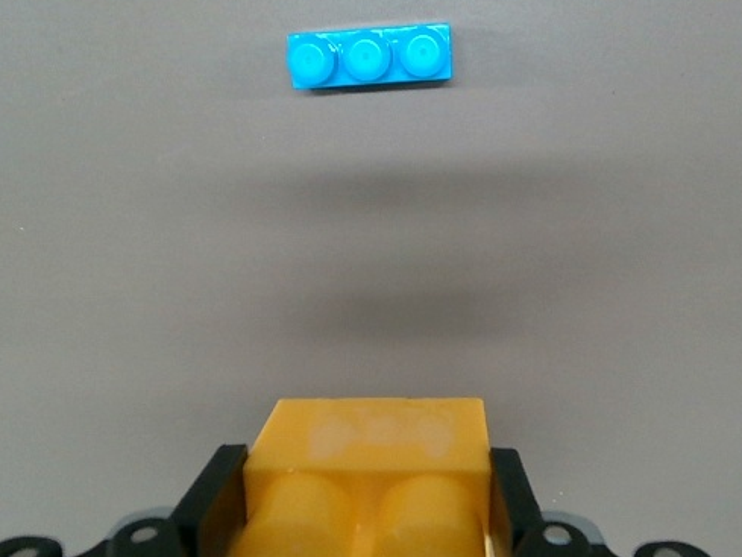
In top-left-origin pixel coordinates, is the y of the block @ <375, 486> minus the y of the blue three-stud brick @ <375, 55> negative or positive?
Positive
Suppose a laser rangefinder on the camera measures both. Which reflection returns sooner, the block @ <375, 486> or the blue three-stud brick @ <375, 55>?
The block
